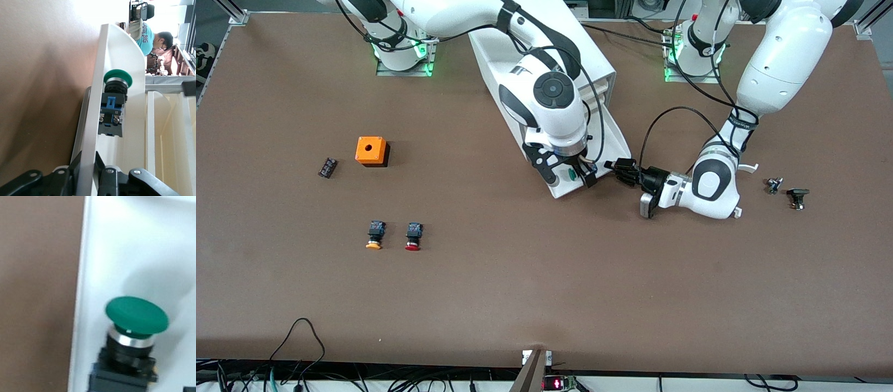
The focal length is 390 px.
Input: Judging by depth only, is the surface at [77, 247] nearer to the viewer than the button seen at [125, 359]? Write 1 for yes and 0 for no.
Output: 0
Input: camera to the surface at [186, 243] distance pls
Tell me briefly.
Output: Looks like 9.5 inches.
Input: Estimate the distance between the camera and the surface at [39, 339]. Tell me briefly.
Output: I'd estimate 14.3 inches.
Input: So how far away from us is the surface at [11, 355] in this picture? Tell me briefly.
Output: 14.6 inches.
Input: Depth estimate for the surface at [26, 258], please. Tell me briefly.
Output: About 13.2 inches from the camera.
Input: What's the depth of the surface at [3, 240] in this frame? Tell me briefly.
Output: 13.0 inches or so.
